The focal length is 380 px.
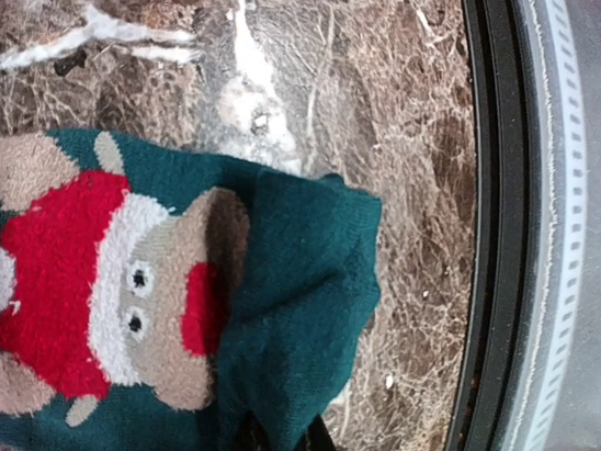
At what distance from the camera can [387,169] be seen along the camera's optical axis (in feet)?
0.38

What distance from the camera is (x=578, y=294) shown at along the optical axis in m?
0.20

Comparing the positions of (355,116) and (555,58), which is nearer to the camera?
(355,116)

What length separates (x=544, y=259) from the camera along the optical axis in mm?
168

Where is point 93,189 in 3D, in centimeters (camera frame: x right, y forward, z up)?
(-4.3, 7.0, 0.8)

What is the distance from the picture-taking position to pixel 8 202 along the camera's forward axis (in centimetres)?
6.2

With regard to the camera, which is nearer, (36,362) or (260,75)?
(36,362)

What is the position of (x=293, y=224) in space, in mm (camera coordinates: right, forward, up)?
(-1, 73, 0)

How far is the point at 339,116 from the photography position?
0.11 metres

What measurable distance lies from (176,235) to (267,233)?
0.071 ft

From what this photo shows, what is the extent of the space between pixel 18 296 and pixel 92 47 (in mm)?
61

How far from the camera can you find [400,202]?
0.396ft

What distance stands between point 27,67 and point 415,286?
0.438 ft

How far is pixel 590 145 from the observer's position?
19.7cm

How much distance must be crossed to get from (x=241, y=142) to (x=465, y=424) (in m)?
0.17

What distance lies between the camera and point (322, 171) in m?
0.11

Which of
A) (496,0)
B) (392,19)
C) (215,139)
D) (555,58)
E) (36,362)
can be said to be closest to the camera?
(36,362)

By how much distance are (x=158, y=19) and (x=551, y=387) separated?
0.915 feet

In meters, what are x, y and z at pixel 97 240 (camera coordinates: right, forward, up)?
(-0.043, 0.071, -0.003)

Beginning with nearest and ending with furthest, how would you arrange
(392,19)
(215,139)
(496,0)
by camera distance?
(215,139) < (392,19) < (496,0)

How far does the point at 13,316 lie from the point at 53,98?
5.1cm

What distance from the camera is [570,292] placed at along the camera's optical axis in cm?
19.1

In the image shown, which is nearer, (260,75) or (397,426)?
(260,75)
